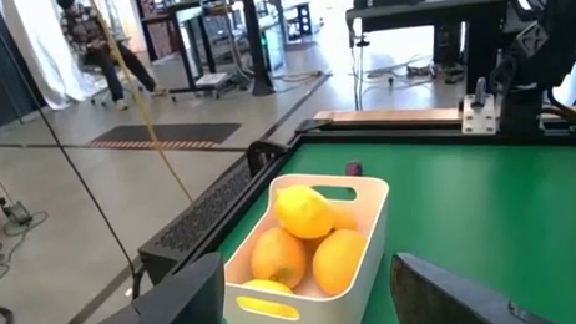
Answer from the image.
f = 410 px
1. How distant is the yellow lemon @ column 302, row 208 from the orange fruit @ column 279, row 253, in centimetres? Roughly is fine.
5
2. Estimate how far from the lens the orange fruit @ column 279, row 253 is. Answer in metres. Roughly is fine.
0.41
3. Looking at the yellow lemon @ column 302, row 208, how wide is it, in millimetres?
64
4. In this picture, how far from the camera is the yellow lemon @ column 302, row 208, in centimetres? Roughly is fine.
41
